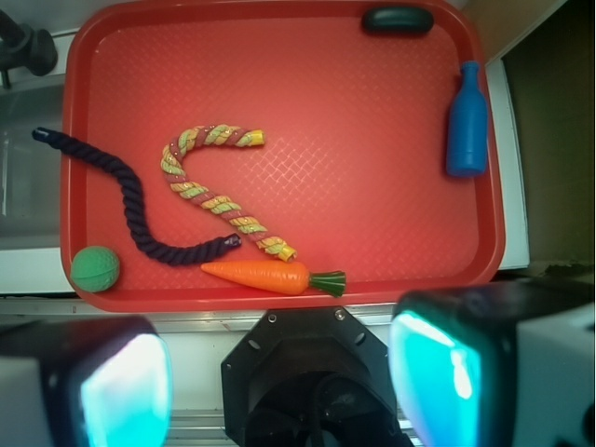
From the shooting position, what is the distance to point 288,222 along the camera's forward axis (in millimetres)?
300

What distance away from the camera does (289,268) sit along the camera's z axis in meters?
0.278

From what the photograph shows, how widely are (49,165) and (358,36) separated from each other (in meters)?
0.355

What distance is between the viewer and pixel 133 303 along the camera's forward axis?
277mm

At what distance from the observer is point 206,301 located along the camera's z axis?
0.907ft

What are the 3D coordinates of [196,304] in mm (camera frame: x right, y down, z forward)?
(-79, 69, 276)

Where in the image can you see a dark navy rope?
(129, 200)

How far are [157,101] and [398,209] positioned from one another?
26.7 cm

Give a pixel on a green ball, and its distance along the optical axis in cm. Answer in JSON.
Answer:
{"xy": [94, 269], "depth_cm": 26.7}

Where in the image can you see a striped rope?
[198, 194]

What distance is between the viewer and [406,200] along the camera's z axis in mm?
303

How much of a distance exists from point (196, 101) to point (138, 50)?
0.291 feet

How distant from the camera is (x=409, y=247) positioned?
0.300m

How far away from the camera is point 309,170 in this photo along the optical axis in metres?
0.305

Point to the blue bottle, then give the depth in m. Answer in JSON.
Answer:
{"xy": [467, 125], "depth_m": 0.281}

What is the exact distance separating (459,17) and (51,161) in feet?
1.503

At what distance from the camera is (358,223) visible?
0.302 metres

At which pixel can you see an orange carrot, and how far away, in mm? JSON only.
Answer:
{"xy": [266, 276], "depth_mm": 275}

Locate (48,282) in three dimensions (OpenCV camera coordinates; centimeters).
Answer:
(-24.3, 5.7, 30.3)
